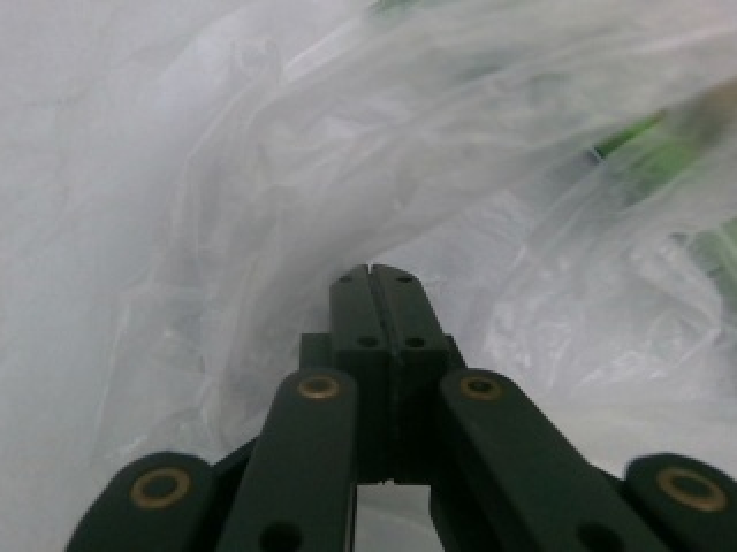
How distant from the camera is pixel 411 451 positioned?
0.079m

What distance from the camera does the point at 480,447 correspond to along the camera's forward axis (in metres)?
0.061

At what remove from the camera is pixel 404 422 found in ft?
0.254

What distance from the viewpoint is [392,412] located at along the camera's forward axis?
78 millimetres

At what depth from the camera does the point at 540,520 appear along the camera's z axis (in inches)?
1.99

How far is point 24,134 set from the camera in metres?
0.114

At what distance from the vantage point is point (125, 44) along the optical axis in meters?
0.120
